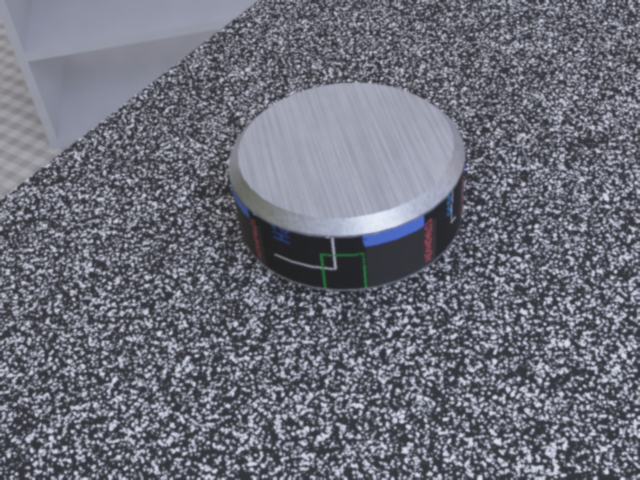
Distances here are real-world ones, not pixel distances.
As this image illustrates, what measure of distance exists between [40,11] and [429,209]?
4.557 ft

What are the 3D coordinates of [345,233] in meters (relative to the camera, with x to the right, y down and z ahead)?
(0.008, -0.002, 0.277)

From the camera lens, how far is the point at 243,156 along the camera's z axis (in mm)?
305

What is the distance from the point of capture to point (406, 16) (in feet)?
1.413

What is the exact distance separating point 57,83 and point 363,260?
1.466m

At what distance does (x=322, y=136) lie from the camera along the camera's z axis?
30.9 centimetres

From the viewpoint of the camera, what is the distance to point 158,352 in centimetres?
28.9

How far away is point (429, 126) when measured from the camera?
308 mm

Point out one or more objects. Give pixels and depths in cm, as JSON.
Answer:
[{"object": "can", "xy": [348, 186], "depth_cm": 28.8}]

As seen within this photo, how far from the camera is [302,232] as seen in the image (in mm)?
280

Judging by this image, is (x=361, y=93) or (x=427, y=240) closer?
(x=427, y=240)

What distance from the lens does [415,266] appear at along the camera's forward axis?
0.296m

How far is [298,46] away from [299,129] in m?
0.119

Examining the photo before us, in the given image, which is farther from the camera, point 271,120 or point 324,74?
point 324,74

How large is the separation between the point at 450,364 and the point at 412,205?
0.053 meters

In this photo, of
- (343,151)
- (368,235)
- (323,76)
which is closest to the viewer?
(368,235)

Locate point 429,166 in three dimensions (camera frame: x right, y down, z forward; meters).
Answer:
(0.037, -0.025, 0.292)

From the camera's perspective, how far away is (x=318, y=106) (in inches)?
12.70
